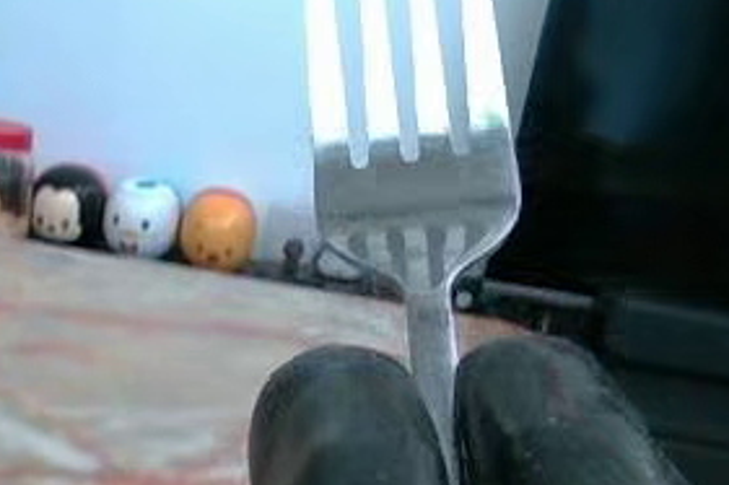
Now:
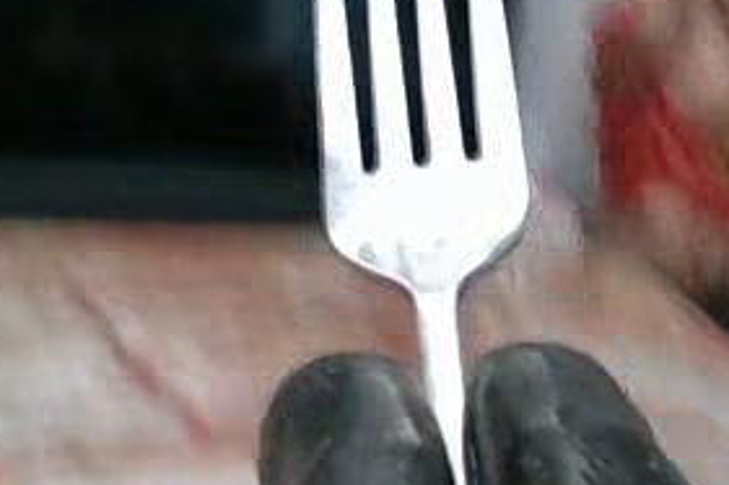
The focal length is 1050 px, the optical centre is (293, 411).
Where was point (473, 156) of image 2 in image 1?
moved
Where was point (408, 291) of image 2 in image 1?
moved
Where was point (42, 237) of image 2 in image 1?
hidden
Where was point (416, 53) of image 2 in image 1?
moved
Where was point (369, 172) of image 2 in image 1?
moved
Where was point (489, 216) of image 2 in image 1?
moved
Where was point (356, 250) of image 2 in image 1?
moved
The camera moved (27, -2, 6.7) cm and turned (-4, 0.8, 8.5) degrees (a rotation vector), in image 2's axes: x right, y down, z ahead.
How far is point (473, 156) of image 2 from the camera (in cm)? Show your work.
Same point in image 1: it moved, so can't triangulate
Depth ≈ 12.1 cm
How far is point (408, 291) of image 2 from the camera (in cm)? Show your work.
Same point in image 1: it moved, so can't triangulate
Depth ≈ 11.4 cm
